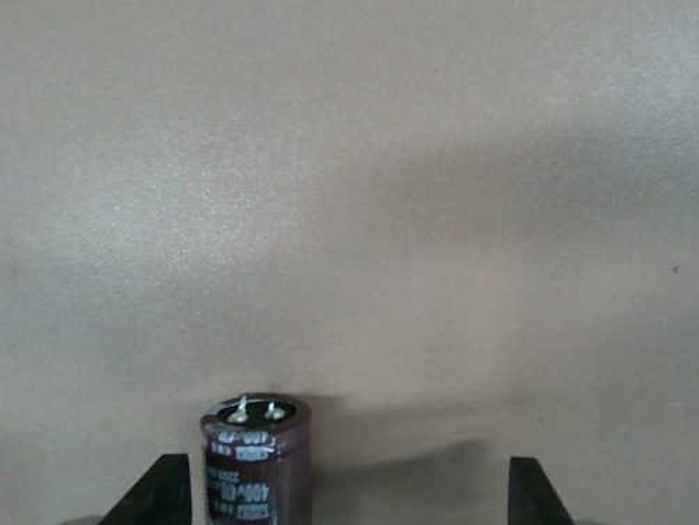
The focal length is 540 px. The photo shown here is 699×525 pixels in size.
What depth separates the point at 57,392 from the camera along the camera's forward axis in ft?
0.57

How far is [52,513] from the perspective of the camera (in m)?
0.18

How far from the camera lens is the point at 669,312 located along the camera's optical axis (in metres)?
0.15

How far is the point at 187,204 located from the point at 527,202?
0.322 ft

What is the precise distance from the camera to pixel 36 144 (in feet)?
0.55

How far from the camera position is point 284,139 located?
157 mm

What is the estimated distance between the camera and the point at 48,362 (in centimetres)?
17.4

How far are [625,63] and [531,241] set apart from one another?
54mm

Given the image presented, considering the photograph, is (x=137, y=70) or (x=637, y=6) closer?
(x=637, y=6)

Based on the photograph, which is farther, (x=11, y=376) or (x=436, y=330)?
(x=11, y=376)

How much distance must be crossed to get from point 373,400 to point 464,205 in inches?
2.50

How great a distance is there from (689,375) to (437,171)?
0.307ft

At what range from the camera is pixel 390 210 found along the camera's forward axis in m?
0.15

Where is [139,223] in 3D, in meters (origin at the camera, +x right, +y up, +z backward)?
(-0.062, 0.011, -0.165)

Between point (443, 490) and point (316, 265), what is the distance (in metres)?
0.08

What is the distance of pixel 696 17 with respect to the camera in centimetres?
13.8

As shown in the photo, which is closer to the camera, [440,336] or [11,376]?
[440,336]

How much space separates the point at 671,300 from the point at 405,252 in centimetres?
7.7

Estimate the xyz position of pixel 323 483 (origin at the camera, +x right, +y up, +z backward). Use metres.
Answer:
(-0.008, -0.069, -0.166)

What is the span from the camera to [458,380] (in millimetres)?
157

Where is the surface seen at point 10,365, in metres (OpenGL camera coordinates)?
(-0.108, -0.033, -0.176)
